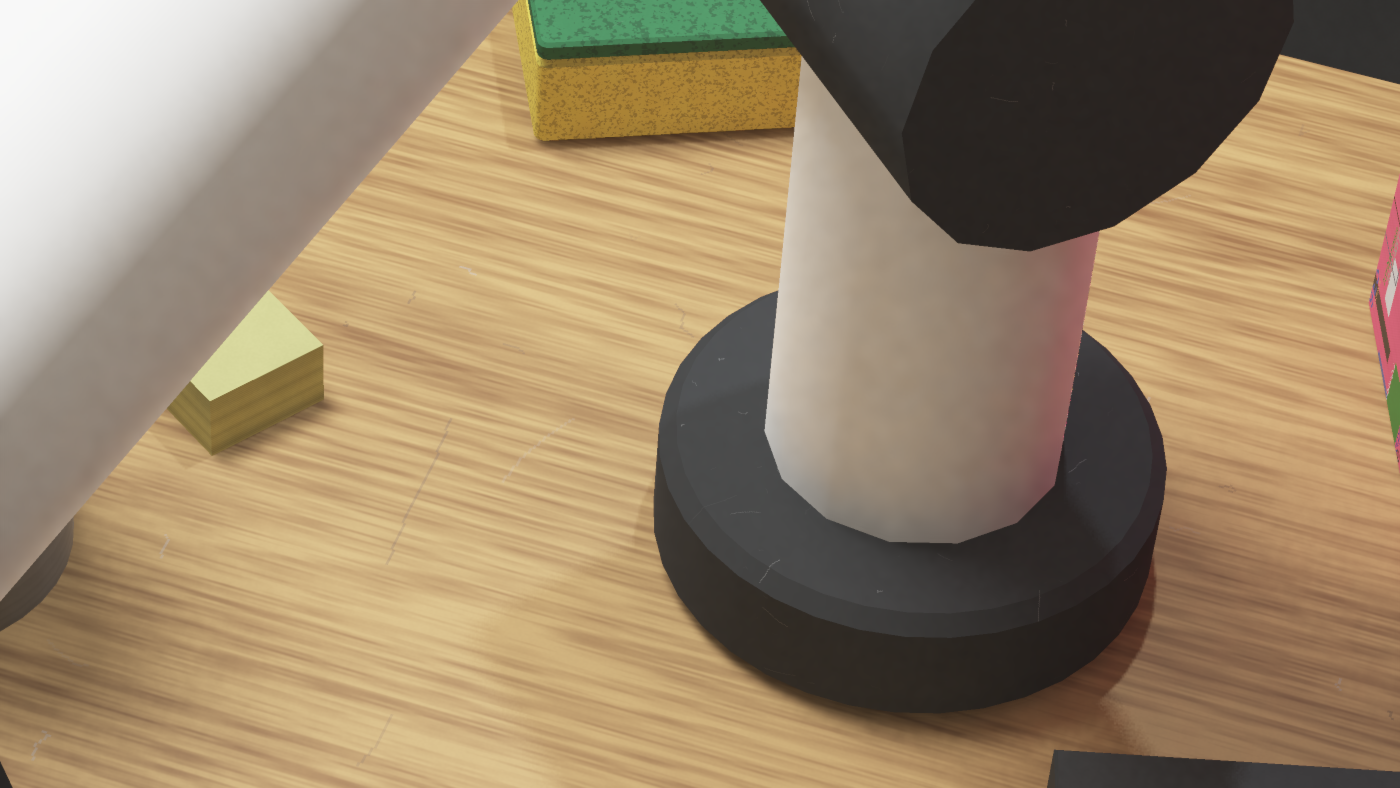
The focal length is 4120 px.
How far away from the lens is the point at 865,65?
84.4 centimetres

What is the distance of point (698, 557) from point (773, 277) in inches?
5.00

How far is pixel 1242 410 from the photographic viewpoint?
41.54 inches

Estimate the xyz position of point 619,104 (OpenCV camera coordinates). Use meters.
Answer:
(-0.022, -0.077, 1.104)

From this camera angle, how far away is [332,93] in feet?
2.13

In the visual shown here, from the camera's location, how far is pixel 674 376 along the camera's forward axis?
100.8cm

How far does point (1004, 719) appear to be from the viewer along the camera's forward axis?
978 mm

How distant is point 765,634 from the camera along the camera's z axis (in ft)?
3.18

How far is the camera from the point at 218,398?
1.01 meters

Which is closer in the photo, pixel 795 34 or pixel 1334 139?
pixel 795 34

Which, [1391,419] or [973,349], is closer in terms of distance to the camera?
[973,349]

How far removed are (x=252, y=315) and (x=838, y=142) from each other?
0.20m

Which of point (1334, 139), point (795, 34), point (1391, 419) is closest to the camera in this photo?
point (795, 34)

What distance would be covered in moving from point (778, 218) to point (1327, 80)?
0.17 metres

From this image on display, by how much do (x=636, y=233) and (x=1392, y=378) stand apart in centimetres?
20.1

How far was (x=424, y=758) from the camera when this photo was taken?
959 millimetres

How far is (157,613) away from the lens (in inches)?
38.80

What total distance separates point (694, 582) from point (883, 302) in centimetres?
10.1

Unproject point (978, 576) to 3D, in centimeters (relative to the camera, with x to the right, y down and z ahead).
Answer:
(6.5, 4.3, 96.2)

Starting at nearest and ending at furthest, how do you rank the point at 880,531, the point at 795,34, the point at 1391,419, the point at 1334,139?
1. the point at 795,34
2. the point at 880,531
3. the point at 1391,419
4. the point at 1334,139

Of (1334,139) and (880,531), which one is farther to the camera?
(1334,139)

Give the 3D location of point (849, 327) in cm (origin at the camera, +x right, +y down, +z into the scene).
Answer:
(3.4, -1.5, 92.7)

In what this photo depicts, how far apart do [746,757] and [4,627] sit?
0.587 ft
